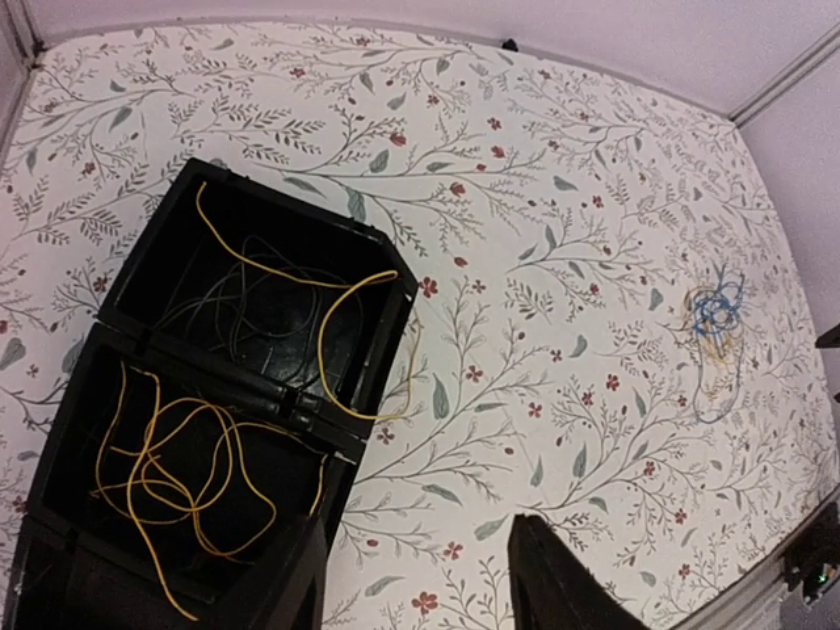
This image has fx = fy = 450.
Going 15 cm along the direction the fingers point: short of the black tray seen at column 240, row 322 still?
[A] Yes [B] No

A

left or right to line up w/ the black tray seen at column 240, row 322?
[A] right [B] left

B

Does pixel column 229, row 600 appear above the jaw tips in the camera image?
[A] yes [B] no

B

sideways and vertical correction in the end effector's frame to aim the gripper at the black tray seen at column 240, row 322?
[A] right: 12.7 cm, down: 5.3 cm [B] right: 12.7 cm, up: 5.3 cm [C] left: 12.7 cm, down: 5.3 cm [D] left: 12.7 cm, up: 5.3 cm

C

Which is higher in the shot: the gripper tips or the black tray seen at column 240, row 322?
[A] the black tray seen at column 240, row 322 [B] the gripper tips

A

